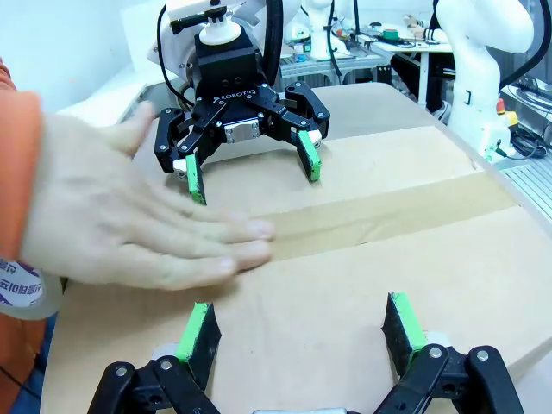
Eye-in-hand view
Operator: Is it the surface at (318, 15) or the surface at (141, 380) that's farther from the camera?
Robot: I'd go with the surface at (318, 15).
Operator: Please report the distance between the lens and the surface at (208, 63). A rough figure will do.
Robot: Around 24 cm.
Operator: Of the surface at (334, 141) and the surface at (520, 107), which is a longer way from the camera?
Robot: My answer is the surface at (520, 107).
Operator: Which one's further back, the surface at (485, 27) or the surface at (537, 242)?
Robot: The farther one is the surface at (485, 27).
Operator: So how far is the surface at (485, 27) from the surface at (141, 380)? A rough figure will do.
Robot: Best guess: 73 cm.
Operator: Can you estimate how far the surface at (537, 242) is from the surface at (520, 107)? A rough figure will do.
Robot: Approximately 90 cm.
